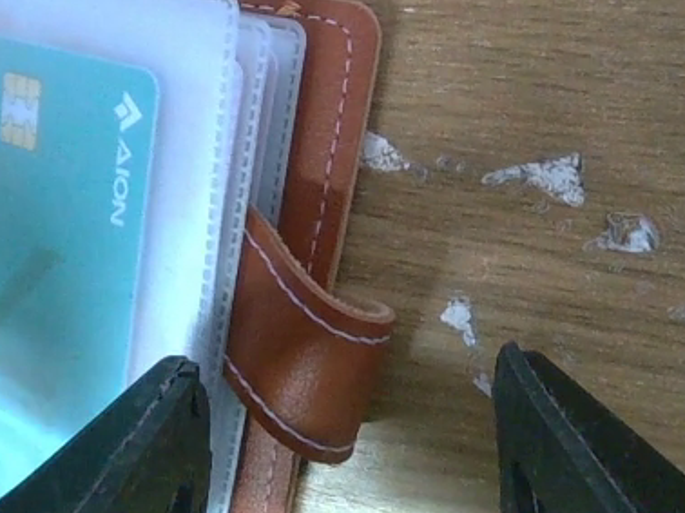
To get the tool pointing straight at the strap at [303, 352], which way do I go and by how much? 0.6 cm to the left and 0.7 cm up, then it's aligned.
Moving forward 1 cm along where it's aimed, does the hand stay short of the teal credit card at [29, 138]? yes
How far must the end effector travel sideways and vertically to aim directly at the teal credit card? Correction is 4.8 cm to the left and 2.7 cm up.
How far is the strap at [303, 352] from where the picture was taken? It's roughly 9.3 cm from the lens.
